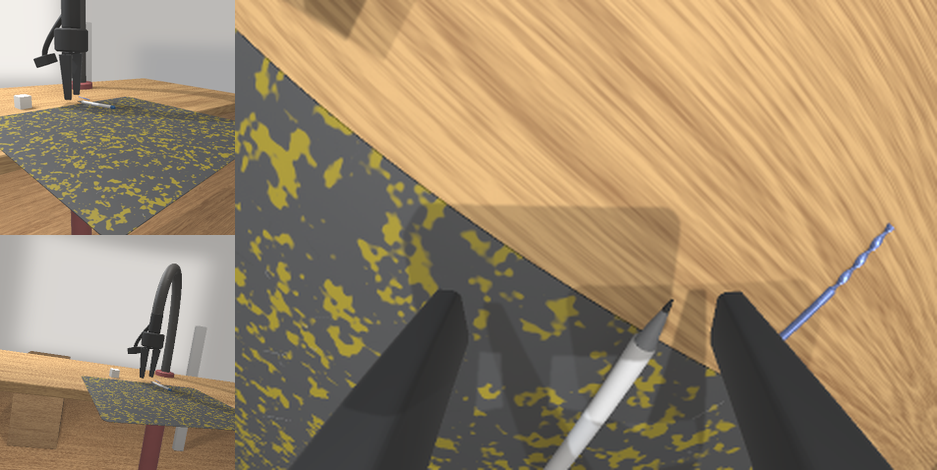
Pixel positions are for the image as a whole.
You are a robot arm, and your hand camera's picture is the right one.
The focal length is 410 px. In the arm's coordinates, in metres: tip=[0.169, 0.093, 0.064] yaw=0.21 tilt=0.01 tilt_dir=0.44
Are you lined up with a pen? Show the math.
Pen: at (603, 401)
Spot straight below the gripper: (588, 276)
Gap right in the picture ~ 0.005 m
Gap up in the picture ~ -0.045 m
Picture right, in the arm's axes = (cos(yaw), sin(yaw)) = (cos(0.21), sin(0.21)) = (0.978, 0.208)
Picture up, in the arm's axes = (-sin(yaw), cos(yaw)) = (-0.208, 0.978)
Move = gap right * picture right + gap up * picture up = 0.005 * (0.978, 0.208) + (-0.045) * (-0.208, 0.978) = (0.014, -0.043) m
Goal = tip + move = (0.169, 0.093) + (0.014, -0.043) = (0.183, 0.050) m
Length of the move = sqrt(0.014**2 + (-0.043)**2) = 0.045 m
Lined up (within 0.02 m)? 0.045 >= 0.02, so no
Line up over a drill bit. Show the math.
Drill bit: at (831, 289)
Spot straight below the gripper: (588, 276)
Gap right in the picture ~ 0.079 m
Gap up in the picture ~ -0.009 m
Picture right, in the arm's axes = (cos(yaw), sin(yaw)) = (cos(0.21), sin(0.21)) = (0.978, 0.208)
Picture up, in the arm's axes = (-sin(yaw), cos(yaw)) = (-0.208, 0.978)
Move = gap right * picture right + gap up * picture up = 0.079 * (0.978, 0.208) + (-0.009) * (-0.208, 0.978) = (0.079, 0.008) m
Goal = tip + move = (0.169, 0.093) + (0.079, 0.008) = (0.248, 0.101) m
Length of the move = sqrt(0.079**2 + 0.008**2) = 0.079 m
Lined up before moving (within 0.02 m)? 0.079 >= 0.02, so no
